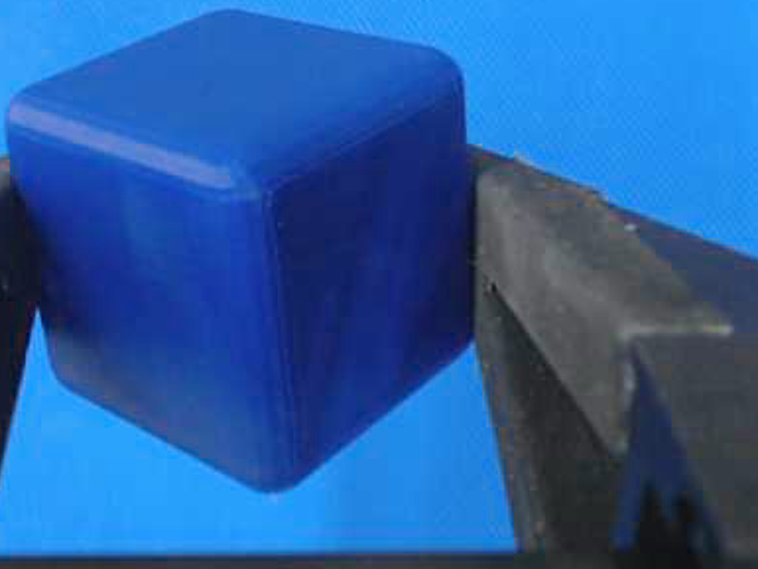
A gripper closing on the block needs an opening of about 4 cm.
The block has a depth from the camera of 11 cm.
